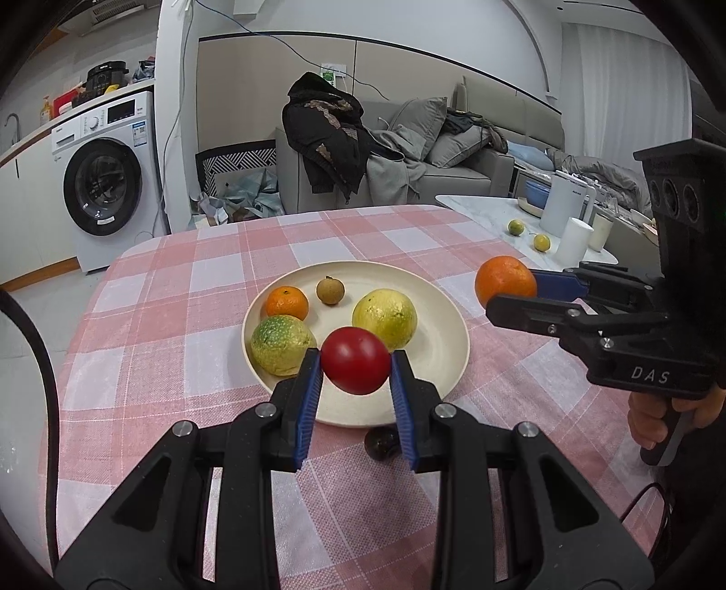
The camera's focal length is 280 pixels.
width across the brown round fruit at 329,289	3 cm
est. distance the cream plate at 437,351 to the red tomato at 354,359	15 cm
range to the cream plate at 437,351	24 cm
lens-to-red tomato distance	11 cm
